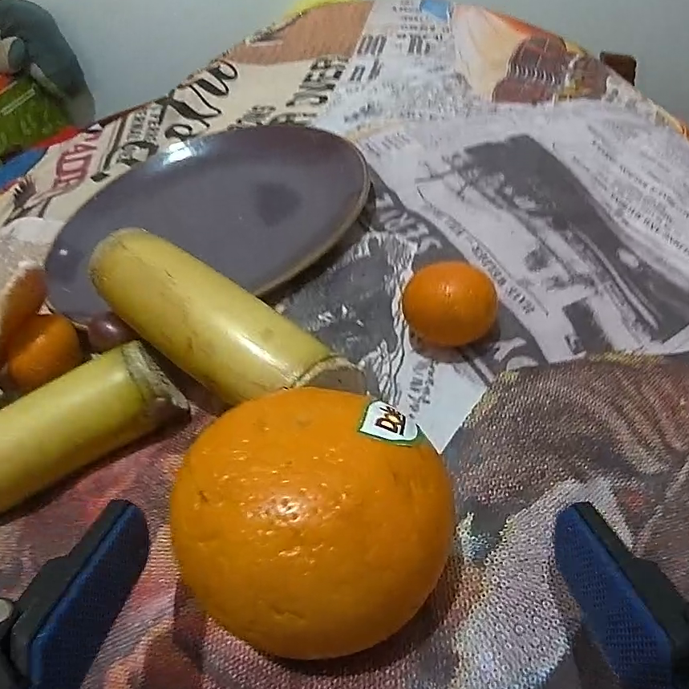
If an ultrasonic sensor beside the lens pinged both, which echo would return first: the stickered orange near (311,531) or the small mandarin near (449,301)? the stickered orange
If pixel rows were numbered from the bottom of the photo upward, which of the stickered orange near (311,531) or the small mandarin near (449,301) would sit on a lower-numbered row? the stickered orange
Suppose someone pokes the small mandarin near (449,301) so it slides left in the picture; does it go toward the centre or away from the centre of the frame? toward the centre
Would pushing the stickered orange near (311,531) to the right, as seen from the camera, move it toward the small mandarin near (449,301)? yes
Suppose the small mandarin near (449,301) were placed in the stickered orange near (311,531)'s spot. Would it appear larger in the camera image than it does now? yes
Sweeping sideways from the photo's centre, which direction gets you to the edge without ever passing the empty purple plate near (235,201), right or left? right
